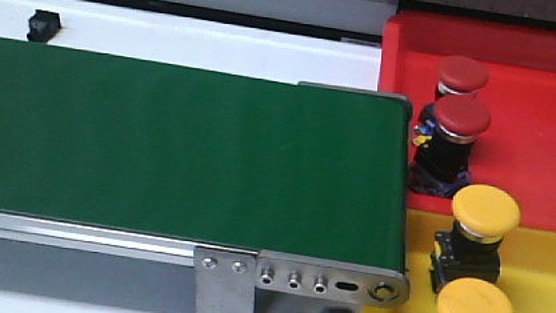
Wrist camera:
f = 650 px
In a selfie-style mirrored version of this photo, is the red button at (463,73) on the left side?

yes

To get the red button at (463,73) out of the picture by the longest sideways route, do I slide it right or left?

left

